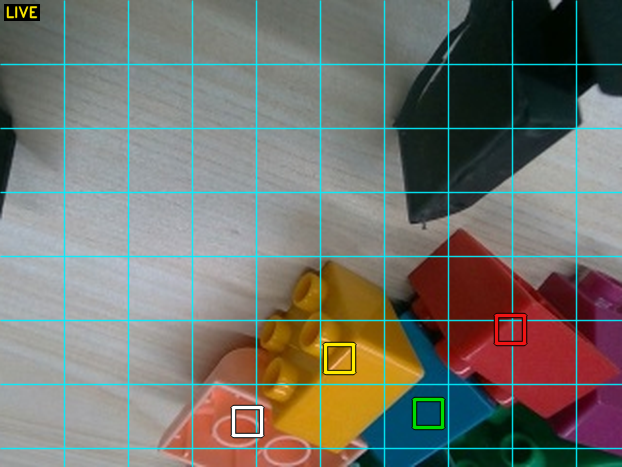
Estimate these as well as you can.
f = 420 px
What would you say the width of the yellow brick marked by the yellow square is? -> 1.6 inches.
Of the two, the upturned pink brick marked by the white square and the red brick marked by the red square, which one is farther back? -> The upturned pink brick.
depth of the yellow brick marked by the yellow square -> 3.5 inches.
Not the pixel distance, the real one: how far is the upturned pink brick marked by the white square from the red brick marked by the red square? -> 2.7 inches.
